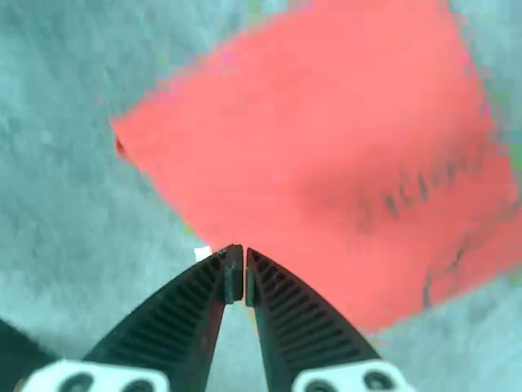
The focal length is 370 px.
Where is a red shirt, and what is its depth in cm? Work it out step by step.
Position in the image: (326, 156)
Edges: (195, 233), (484, 99)
Apparent size = sqrt((484 - 195)^2 + (233 - 99)^2) = 319 px
Physical size: about 16.4 cm
Distance = focal length * physical size / apparent size = 370 * 16.4 / 319 = 19.0 cm
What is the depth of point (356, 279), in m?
0.231
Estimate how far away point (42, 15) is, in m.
0.165
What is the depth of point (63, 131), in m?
0.189
